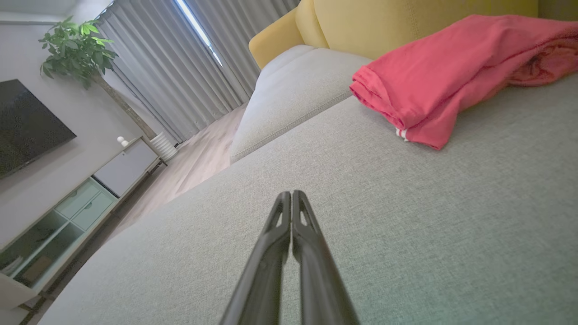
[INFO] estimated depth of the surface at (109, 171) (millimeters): 2186
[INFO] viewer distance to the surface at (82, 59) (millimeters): 2471
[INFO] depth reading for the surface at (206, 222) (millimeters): 318
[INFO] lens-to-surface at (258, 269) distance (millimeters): 64
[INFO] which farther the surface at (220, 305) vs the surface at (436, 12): surface at (436, 12)
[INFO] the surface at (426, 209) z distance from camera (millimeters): 171
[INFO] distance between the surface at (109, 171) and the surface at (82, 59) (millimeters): 1486
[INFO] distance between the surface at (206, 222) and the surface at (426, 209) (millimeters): 271
